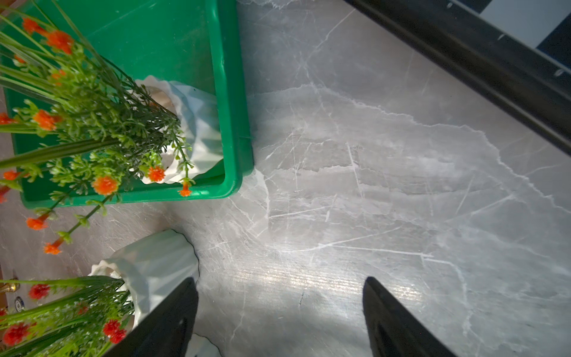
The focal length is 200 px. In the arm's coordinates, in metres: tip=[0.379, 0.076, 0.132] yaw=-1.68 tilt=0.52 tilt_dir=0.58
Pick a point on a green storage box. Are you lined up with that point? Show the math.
Green storage box: at (173, 40)
Where the gripper would land: (320, 219)
Error right in the image ≈ -0.185 m
Error up in the image ≈ 0.196 m
Image right, in the arm's axes = (cos(yaw), sin(yaw)) = (cos(-1.68), sin(-1.68)) = (-0.109, -0.994)
Image up, in the arm's axes = (-sin(yaw), cos(yaw)) = (0.994, -0.109)
Move = error right × image right + error up × image up = -0.185 × (-0.109, -0.994) + 0.196 × (0.994, -0.109) = (0.215, 0.163) m
Target = tip + move = (0.379, 0.076) + (0.215, 0.163) = (0.594, 0.239) m
Distance to move = √(0.215² + 0.163²) = 0.270 m
Lined up (within 0.02 m)? 0.270 ≥ 0.02, so no
